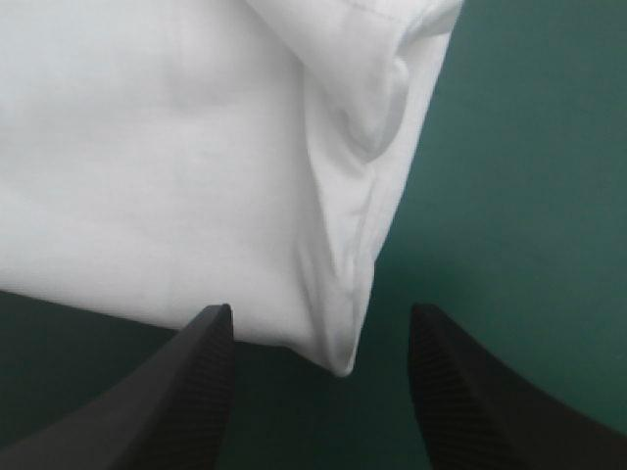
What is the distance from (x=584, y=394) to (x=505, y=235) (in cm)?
5.6

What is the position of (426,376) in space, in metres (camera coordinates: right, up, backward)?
(0.025, -0.036, -0.106)

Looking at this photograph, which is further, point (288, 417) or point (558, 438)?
point (288, 417)

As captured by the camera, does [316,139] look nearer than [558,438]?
No

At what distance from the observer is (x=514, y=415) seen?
0.238ft

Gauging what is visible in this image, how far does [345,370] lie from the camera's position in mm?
147

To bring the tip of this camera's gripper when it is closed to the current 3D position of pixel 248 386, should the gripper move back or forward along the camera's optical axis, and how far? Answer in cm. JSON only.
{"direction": "forward", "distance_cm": 2.9}

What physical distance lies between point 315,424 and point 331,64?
0.110 metres

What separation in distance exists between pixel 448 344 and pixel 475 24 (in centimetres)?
9.8

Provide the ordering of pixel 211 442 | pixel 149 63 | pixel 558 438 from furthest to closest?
pixel 149 63 → pixel 211 442 → pixel 558 438

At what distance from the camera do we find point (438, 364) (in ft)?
0.321

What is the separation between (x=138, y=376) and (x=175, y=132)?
0.258 feet

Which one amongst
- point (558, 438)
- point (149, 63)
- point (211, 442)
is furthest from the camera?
point (149, 63)

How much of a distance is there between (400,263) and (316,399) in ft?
0.164

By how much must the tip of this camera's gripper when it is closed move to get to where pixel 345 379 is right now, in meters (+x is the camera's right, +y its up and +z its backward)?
(0.009, -0.020, -0.030)

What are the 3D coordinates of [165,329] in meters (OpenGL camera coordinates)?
(-0.045, -0.036, -0.150)

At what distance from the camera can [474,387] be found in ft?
0.266

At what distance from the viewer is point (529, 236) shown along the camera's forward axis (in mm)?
149

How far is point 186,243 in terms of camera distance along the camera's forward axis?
0.146 metres

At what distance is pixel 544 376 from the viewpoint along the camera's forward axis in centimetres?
15.1

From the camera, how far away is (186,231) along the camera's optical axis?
14.6 centimetres

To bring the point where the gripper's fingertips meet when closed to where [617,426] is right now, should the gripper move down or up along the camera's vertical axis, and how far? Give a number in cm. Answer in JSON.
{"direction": "down", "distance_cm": 3.6}

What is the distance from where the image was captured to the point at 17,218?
144 mm

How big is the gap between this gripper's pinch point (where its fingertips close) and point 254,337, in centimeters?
3.2

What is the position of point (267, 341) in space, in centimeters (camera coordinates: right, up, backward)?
(-1.4, -3.9, -14.8)

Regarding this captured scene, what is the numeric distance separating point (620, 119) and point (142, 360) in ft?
0.536

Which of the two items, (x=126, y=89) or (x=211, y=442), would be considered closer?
(x=211, y=442)
